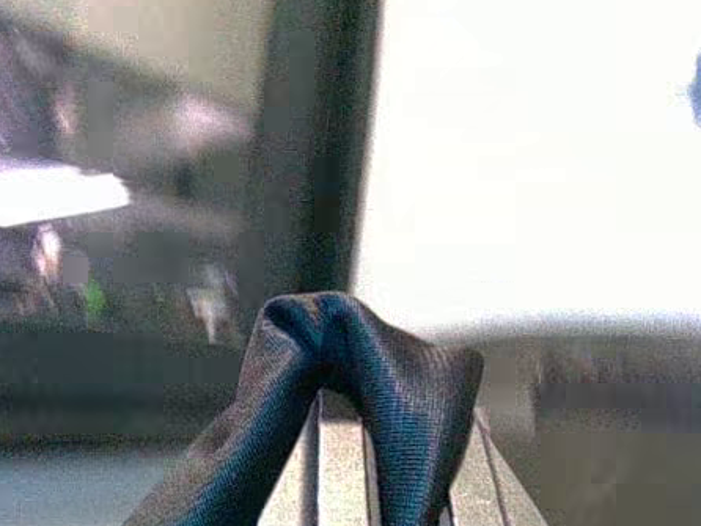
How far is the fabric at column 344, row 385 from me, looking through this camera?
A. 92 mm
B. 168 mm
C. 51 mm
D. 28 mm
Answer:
A
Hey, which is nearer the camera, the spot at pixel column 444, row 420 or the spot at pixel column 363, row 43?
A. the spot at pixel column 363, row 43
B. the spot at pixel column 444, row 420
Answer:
B
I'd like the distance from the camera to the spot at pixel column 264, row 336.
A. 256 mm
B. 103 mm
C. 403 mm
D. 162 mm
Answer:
B
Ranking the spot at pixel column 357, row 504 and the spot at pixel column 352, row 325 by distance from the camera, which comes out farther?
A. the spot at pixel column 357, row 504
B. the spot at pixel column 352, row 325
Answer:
B
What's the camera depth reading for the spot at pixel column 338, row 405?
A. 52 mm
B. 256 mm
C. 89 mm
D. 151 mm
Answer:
C
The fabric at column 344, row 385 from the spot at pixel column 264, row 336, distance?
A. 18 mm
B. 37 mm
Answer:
A
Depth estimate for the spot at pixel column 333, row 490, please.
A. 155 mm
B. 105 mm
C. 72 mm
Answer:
C
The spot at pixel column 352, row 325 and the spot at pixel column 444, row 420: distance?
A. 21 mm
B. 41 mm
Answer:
A
